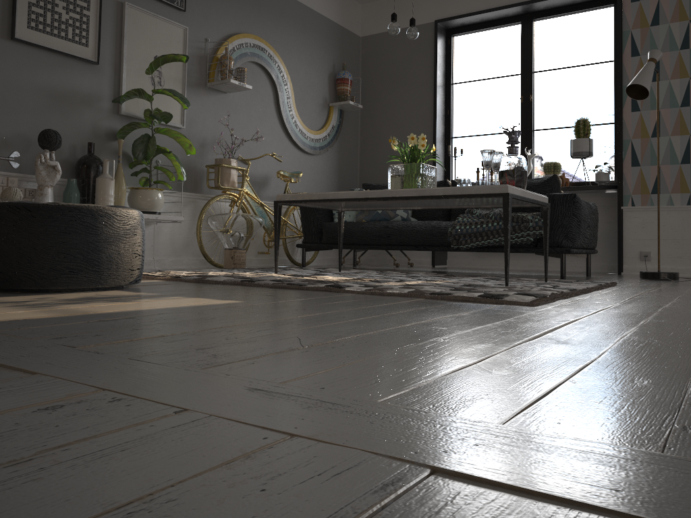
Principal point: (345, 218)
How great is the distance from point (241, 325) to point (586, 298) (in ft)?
5.33

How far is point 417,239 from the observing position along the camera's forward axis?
4.46 m

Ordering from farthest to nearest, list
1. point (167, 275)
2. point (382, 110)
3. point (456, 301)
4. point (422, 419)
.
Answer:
1. point (382, 110)
2. point (167, 275)
3. point (456, 301)
4. point (422, 419)

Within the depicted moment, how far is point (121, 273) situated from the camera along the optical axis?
7.94ft

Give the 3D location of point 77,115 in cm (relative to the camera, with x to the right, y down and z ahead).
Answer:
(-176, -67, 393)

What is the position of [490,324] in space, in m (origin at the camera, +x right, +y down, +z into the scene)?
(0.37, 0.27, 1.53)

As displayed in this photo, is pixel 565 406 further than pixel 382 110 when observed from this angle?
No

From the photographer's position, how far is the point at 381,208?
403 cm

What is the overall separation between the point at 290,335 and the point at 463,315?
2.17 feet

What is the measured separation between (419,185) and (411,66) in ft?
11.3

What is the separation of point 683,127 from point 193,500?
5.57 m

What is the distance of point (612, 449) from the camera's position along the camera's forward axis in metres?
0.58

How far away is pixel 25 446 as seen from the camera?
22.3 inches

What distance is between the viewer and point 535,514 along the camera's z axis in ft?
1.45

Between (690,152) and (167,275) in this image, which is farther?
(690,152)

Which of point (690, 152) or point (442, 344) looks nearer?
point (442, 344)

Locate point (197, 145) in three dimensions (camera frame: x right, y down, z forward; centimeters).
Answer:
(-119, -59, 479)

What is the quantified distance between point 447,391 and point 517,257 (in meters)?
5.48

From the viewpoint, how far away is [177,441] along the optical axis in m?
0.59

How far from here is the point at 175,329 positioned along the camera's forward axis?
1.35 m

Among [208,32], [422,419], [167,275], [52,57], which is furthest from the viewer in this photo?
[208,32]

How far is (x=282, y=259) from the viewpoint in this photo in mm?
5646

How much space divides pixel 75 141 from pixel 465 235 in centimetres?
270
